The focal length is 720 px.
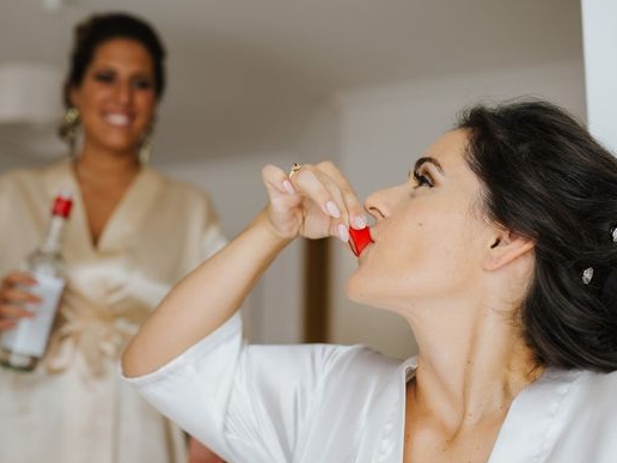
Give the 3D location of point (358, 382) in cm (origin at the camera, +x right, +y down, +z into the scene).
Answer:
(7, 21, 102)

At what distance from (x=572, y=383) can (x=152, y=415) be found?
0.91 m

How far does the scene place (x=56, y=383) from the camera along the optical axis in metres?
1.47

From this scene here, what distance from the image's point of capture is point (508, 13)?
8.86 feet

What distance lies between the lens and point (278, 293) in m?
4.17

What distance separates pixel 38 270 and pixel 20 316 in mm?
152

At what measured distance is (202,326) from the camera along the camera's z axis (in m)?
1.06

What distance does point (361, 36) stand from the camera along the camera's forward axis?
290 cm

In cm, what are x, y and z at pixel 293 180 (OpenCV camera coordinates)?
(-2, -7, 100)

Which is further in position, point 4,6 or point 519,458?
point 4,6

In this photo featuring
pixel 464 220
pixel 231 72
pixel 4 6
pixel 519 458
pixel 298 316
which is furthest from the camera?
pixel 298 316

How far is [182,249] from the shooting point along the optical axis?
1.61 meters

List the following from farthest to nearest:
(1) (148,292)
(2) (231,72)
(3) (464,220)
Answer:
(2) (231,72) → (1) (148,292) → (3) (464,220)

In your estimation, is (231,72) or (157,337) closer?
(157,337)

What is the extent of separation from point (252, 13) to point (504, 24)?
96 centimetres

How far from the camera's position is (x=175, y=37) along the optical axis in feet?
9.43

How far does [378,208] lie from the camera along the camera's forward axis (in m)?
0.96

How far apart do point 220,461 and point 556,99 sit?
7.71 ft

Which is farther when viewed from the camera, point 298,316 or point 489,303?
point 298,316

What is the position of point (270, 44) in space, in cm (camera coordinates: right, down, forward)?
(-15, -76, 295)

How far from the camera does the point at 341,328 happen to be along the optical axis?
339cm

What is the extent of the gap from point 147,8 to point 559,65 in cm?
169

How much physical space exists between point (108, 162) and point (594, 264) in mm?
1150
